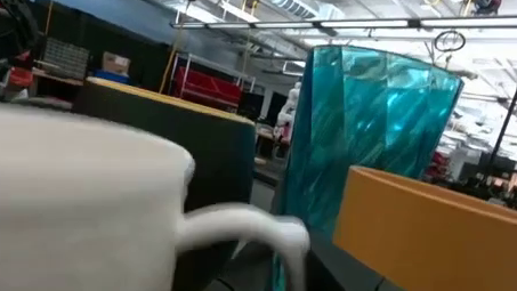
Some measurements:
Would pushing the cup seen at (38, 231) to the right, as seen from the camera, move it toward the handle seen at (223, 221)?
Yes.

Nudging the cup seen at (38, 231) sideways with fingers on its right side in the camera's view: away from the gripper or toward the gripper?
Away from the gripper.

